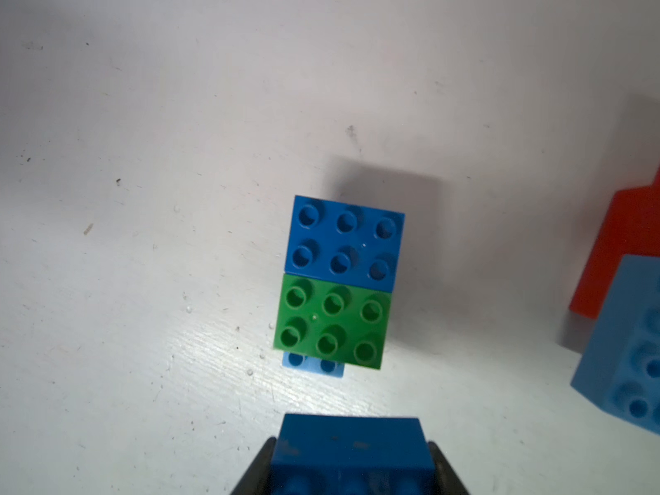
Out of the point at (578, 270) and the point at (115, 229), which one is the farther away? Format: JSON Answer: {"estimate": "point at (115, 229)"}
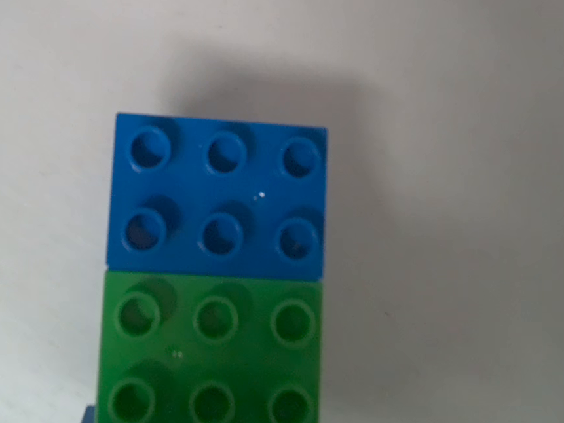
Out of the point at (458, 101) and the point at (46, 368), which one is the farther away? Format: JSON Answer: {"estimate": "point at (458, 101)"}
